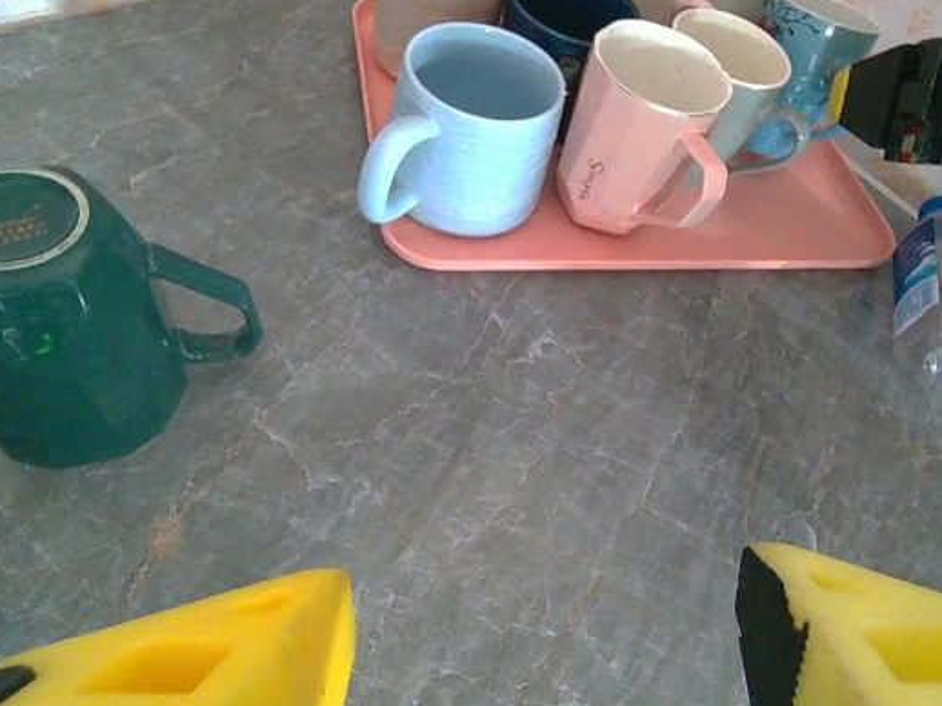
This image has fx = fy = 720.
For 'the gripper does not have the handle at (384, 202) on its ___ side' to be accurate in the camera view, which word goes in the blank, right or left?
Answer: right
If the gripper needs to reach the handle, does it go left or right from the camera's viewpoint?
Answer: left
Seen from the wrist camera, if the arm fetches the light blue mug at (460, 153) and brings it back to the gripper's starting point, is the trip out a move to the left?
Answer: yes
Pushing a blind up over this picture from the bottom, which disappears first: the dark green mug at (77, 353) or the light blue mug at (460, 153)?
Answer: the dark green mug
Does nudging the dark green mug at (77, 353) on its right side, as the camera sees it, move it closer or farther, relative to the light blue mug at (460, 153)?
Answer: farther
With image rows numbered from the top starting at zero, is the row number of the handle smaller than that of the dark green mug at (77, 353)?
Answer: yes
